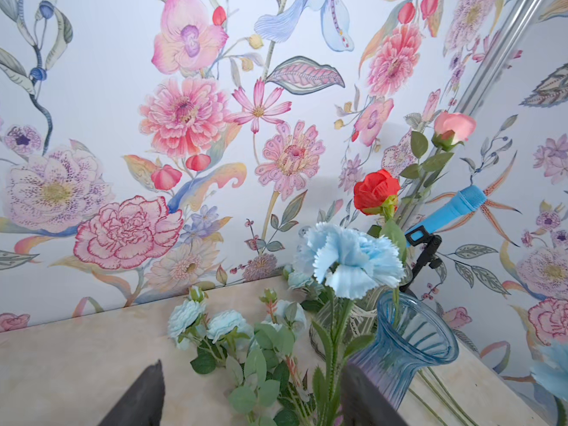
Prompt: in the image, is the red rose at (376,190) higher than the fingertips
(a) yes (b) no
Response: a

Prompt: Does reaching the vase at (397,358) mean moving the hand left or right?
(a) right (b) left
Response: a

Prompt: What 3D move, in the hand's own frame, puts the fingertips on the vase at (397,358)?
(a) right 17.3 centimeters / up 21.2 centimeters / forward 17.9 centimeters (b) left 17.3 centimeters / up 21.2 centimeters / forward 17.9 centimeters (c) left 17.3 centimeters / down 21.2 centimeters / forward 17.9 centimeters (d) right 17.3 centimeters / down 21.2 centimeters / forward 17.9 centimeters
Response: d

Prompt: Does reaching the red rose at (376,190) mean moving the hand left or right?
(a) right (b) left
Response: a

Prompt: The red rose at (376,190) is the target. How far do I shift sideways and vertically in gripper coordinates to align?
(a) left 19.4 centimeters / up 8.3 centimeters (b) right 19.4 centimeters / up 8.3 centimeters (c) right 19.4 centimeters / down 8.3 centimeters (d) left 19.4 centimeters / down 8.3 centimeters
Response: c

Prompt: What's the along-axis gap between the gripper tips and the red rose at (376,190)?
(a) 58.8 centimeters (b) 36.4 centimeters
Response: b

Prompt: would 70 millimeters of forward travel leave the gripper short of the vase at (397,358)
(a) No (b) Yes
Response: b

